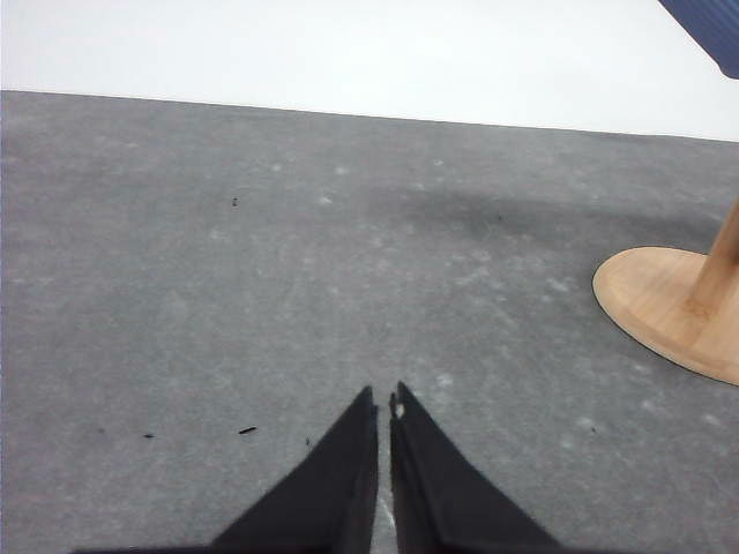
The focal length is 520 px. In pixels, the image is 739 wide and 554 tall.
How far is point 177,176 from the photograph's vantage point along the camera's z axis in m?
0.488

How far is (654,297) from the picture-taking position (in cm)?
37.0

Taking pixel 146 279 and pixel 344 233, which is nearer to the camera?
pixel 146 279

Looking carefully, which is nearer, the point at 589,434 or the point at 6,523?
the point at 6,523

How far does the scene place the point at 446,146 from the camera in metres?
0.634

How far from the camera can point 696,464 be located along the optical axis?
0.264m

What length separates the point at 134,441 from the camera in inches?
9.53

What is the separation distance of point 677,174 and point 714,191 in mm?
45

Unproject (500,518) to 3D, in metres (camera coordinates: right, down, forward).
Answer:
(0.017, 0.035, 0.075)

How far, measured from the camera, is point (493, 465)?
25.0cm

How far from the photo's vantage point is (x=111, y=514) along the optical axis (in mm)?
212

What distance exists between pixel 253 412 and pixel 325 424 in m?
0.036

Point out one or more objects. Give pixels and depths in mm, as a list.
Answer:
- cup (710, 23): 268 mm

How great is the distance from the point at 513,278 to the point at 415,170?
20.9cm

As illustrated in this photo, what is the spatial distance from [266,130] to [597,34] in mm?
442

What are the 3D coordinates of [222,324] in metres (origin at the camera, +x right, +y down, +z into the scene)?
(-0.098, 0.029, 0.317)

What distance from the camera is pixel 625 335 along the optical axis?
35.0 centimetres

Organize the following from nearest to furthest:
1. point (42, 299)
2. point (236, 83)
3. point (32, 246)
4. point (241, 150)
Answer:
point (42, 299), point (32, 246), point (241, 150), point (236, 83)
